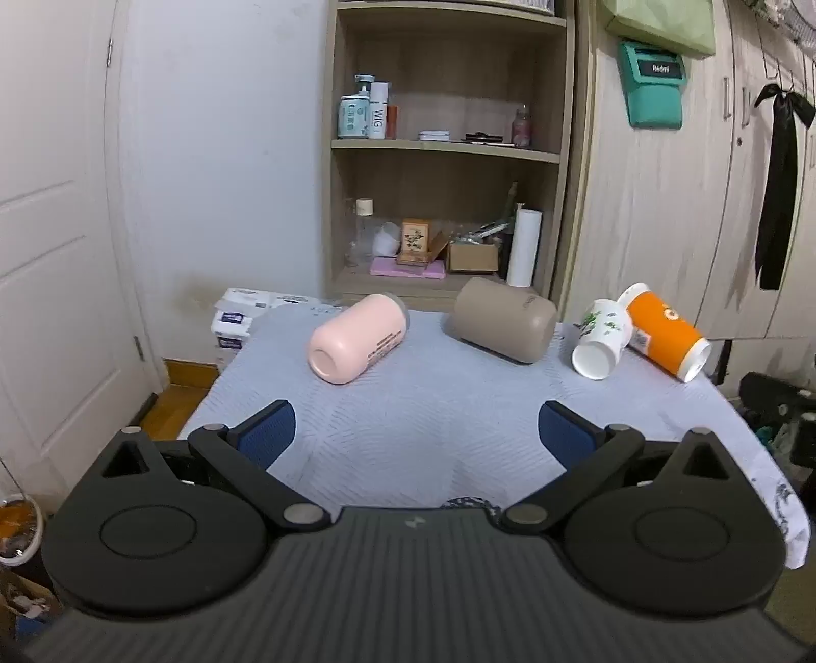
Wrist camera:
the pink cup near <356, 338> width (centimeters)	6.0
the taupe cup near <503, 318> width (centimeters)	7.8
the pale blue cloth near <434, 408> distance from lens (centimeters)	34.1
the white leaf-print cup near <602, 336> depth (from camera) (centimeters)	37.5
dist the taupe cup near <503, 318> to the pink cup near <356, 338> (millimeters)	158
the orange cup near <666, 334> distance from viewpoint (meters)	0.395
